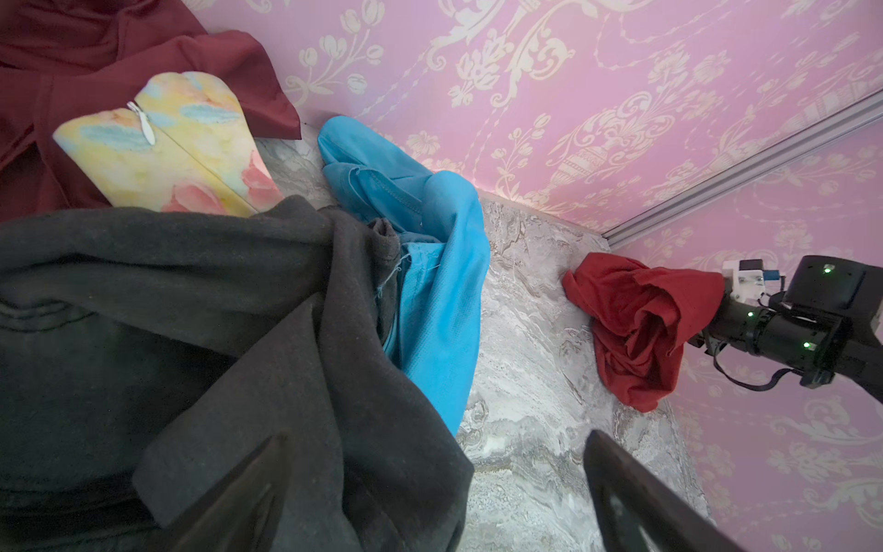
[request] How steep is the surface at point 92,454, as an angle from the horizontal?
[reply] about 37°
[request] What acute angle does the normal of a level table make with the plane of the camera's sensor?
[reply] about 46°
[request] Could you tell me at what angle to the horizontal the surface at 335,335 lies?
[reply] about 52°
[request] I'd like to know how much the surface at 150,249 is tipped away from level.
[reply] about 46°
